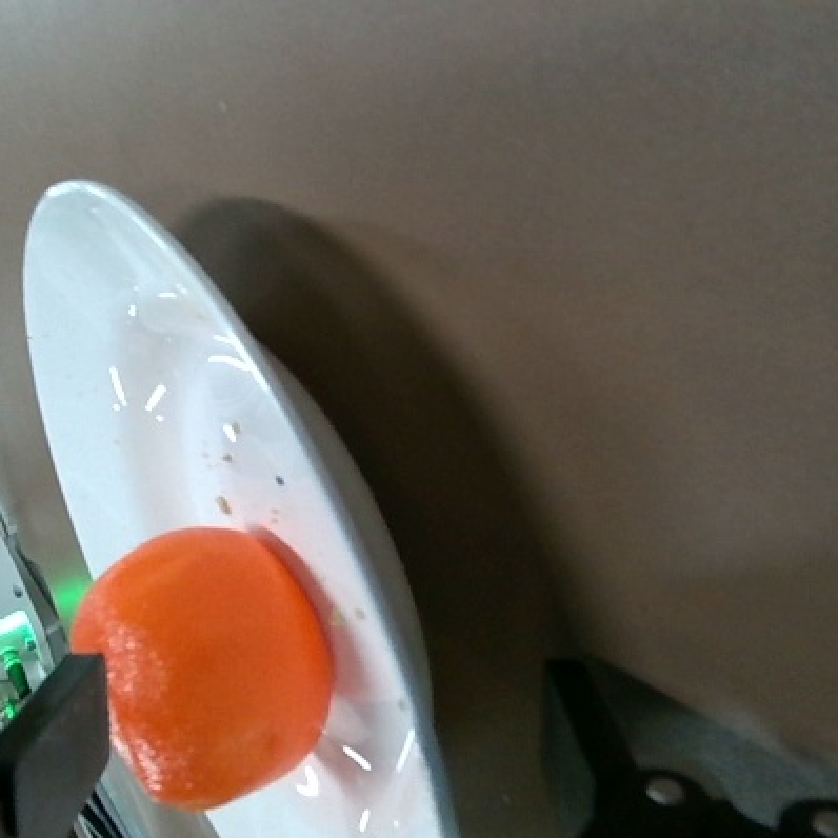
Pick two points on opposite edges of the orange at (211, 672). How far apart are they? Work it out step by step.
True span ≈ 6.7 cm
Endpoints: (148, 544), (266, 781)
Span in pixels = √((266 - 148)² + (781 - 544)²) = 265 px
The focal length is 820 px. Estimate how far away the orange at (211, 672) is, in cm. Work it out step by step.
Distance from the camera = focal length · true span / span in pixels = 820 · 6.7 / 265 = 20.7 cm
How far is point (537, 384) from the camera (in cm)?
13.3
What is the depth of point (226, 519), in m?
0.244
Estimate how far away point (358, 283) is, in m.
0.165
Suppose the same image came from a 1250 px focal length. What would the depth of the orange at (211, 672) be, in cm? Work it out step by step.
Distance from the camera = focal length · true span / span in pixels = 1250 · 6.7 / 265 = 31.6 cm
